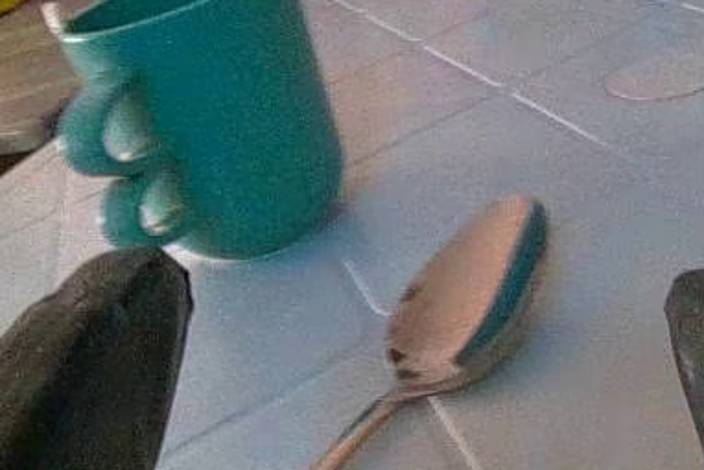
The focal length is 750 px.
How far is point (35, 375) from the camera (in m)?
0.069
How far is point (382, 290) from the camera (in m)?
0.240
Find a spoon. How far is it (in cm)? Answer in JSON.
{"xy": [456, 319], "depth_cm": 19.2}
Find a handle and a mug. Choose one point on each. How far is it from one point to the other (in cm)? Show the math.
Handle: at (107, 104), depth ≈ 21.4 cm
Mug: at (198, 107), depth ≈ 22.6 cm
Offset in the image plane ≈ 2.3 cm
Depth offset = 22.6 - 21.4 = 1.2 cm
Distance = √(offset in the image plane² + depth offset²) = √(2.3² + 1.2²) = 2.6 cm
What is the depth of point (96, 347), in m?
0.073
